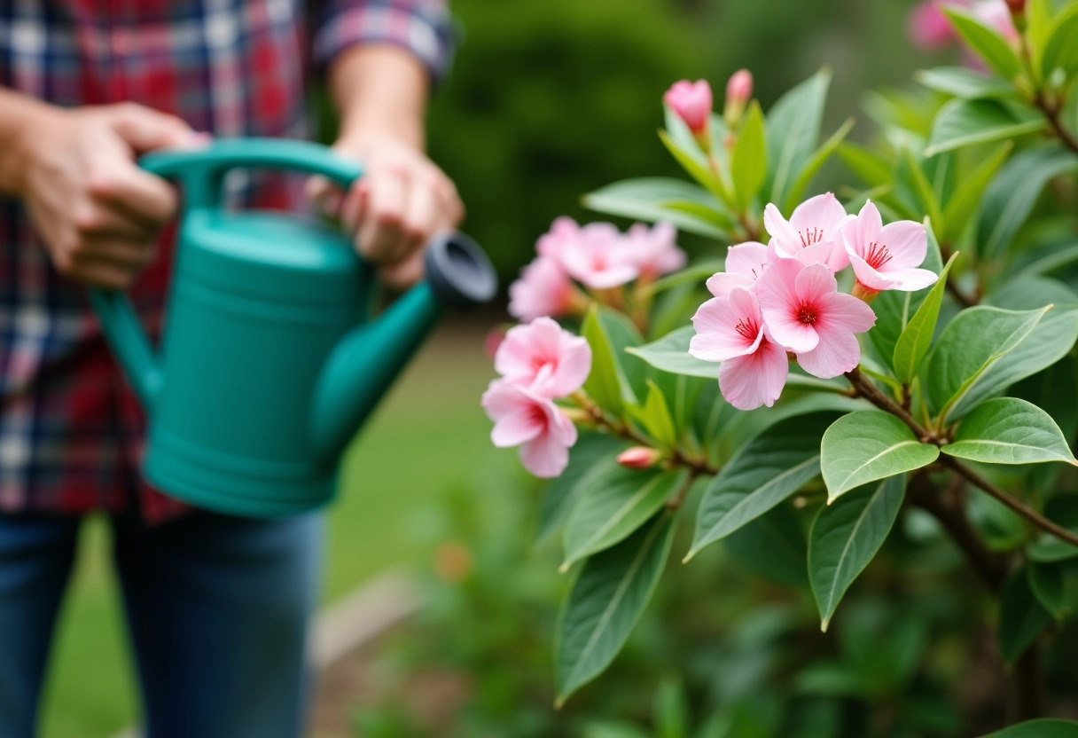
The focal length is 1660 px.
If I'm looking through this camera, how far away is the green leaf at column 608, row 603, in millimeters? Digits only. 747
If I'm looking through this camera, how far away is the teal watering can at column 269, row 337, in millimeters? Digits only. 939
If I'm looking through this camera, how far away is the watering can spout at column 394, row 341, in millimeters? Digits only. 939
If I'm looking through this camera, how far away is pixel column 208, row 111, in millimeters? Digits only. 1073
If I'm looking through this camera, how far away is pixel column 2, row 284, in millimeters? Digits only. 1016
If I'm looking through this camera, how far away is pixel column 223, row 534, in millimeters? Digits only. 1080
